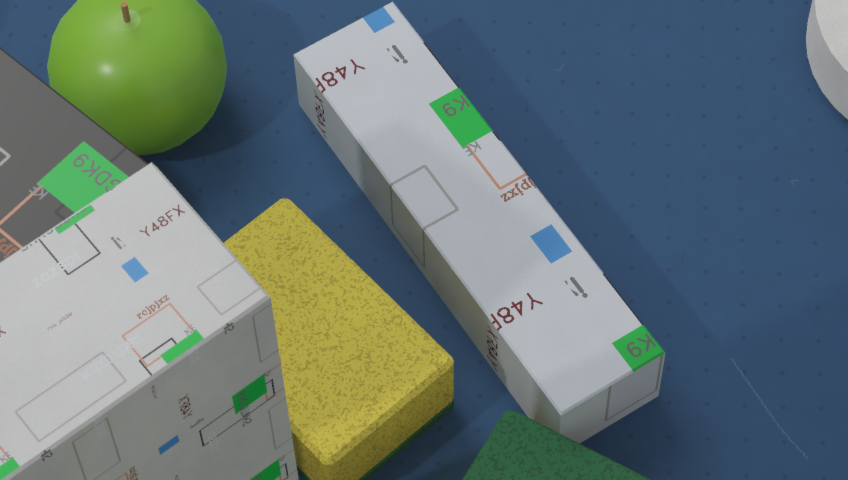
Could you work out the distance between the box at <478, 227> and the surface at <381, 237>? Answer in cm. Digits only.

5.4

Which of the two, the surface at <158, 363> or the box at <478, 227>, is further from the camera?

box at <478, 227>

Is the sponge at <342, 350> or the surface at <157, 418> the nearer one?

surface at <157, 418>

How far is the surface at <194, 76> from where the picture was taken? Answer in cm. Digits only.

87.1

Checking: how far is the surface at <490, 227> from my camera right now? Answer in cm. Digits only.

85.1

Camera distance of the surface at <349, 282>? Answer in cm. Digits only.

83.9

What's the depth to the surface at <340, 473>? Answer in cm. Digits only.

81.7

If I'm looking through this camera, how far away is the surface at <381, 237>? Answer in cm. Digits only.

89.1

